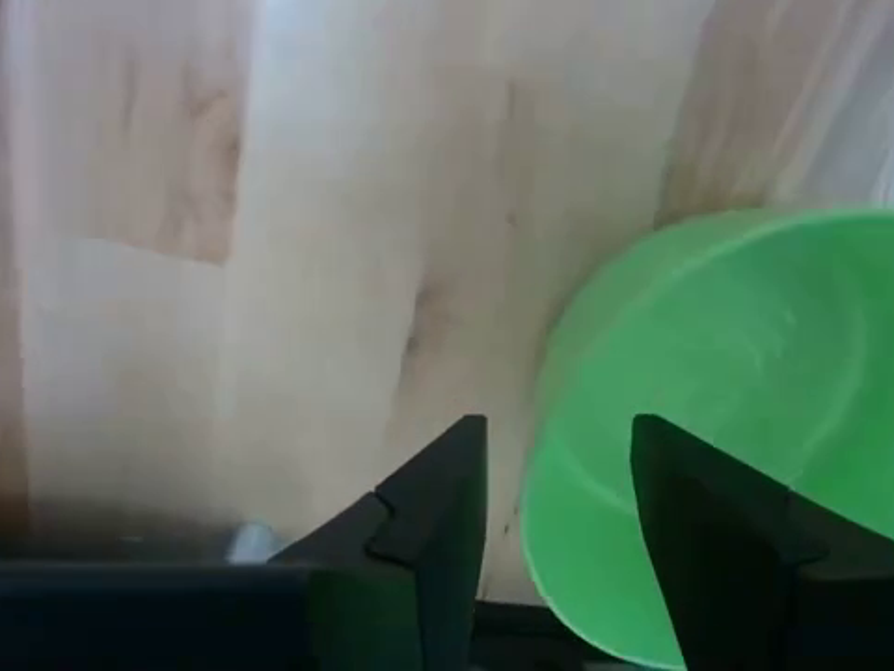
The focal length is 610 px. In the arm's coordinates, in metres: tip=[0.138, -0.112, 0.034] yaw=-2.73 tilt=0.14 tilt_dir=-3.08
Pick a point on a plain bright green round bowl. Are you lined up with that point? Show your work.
Plain bright green round bowl: pixel (833, 338)
Where the gripper would land: (522, 339)
Error right in the image ≈ 0.082 m
Error up in the image ≈ -0.001 m
Image right, in the arm's axes = (cos(yaw), sin(yaw)) = (cos(-2.73), sin(-2.73)) = (-0.916, -0.400)
Image up, in the arm's axes = (-sin(yaw), cos(yaw)) = (0.400, -0.916)
Move = error right * image right + error up * image up = 0.082 * (-0.916, -0.400) + (-0.001) * (0.400, -0.916) = (-0.076, -0.032) m
New position = tip + move = (0.138, -0.112) + (-0.076, -0.032) = (0.062, -0.144) m
Distance to move = sqrt((-0.076)^2 + (-0.032)^2) = 0.082 m
Lined up (within 0.02 m)? 0.082 >= 0.02, so no
